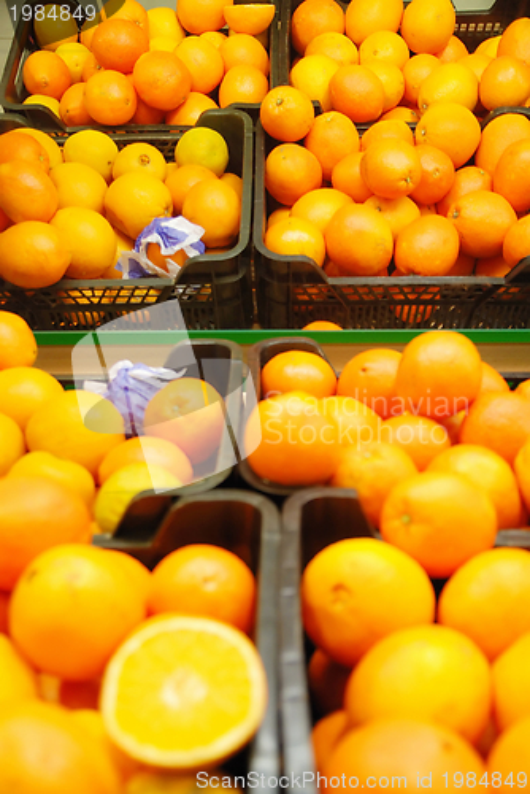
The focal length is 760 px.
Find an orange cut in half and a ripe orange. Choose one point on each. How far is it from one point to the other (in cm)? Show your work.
Orange cut in half: pixel (183, 693), depth ~ 37.6 cm
Ripe orange: pixel (422, 682), depth ~ 39.6 cm
Offset across the image ~ 12.3 cm
Depth offset = 39.6 - 37.6 = 2.0 cm
Straight-line distance = sqrt(offset across the image**2 + depth offset**2) = sqrt(12.3**2 + 2.0**2) = 12.5 cm
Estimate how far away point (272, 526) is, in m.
0.471
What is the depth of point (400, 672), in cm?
39.8
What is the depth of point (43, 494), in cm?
46.9
